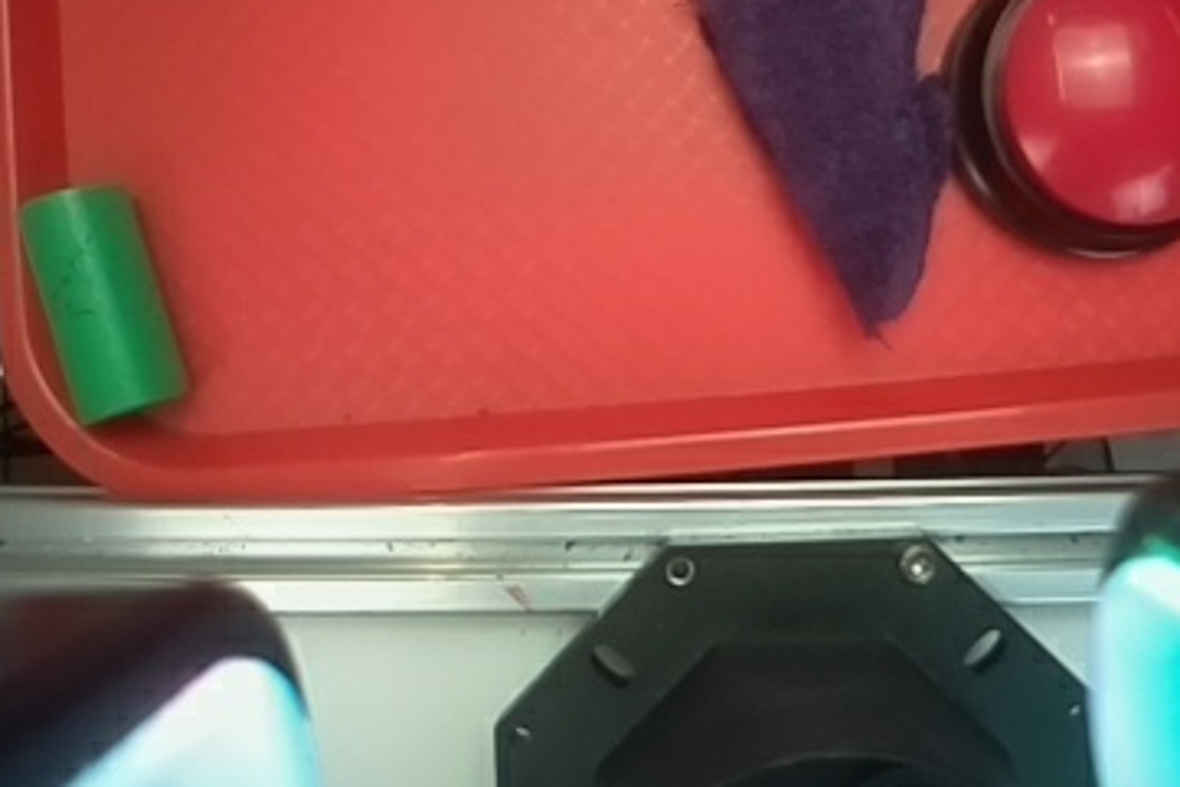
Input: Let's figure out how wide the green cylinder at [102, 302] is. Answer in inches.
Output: Best guess: 1.1 in.
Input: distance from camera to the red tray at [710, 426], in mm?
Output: Its depth is about 296 mm.
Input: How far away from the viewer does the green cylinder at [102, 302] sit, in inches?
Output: Close to 10.9 in.
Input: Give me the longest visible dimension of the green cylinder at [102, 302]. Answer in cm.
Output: Roughly 6.1 cm at its longest.
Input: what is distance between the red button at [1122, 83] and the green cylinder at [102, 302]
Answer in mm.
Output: Approximately 272 mm.
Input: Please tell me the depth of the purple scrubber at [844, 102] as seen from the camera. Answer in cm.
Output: Around 28.8 cm.
